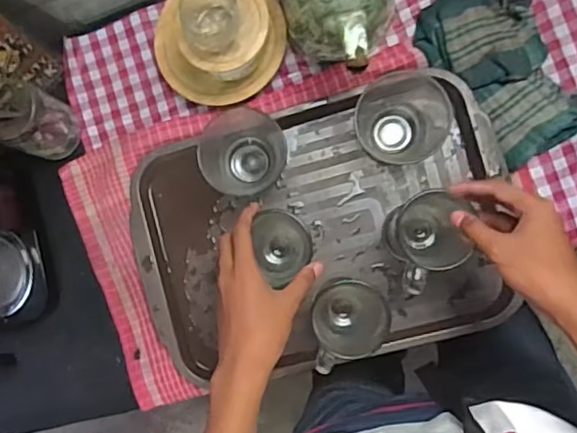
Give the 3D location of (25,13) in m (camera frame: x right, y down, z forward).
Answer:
(-0.305, -0.236, 0.652)

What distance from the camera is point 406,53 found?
0.72m

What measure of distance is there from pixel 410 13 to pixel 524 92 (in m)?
0.16

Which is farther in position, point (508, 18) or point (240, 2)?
point (508, 18)

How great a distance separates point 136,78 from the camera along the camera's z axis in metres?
0.74

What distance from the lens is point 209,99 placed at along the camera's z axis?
699 mm

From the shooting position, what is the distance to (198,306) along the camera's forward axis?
0.71 meters

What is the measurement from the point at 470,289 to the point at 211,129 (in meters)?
0.34

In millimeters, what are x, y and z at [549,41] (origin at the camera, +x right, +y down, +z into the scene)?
(288, -195, 701)

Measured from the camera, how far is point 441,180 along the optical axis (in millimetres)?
711

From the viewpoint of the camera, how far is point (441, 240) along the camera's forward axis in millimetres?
644

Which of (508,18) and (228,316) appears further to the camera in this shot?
(508,18)

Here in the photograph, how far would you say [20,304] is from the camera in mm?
673

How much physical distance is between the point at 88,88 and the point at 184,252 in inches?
9.82

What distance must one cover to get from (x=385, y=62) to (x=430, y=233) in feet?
0.70

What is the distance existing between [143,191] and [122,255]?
0.09 meters

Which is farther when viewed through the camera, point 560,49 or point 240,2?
point 560,49

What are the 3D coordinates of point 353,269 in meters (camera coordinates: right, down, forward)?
(0.076, 0.064, 0.708)

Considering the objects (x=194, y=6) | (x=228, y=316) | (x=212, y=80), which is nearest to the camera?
(x=228, y=316)

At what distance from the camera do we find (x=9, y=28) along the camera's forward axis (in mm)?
635

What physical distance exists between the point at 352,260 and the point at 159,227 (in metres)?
0.24

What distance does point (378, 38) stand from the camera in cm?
71.3

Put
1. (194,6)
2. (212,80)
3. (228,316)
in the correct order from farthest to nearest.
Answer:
(212,80) > (194,6) > (228,316)
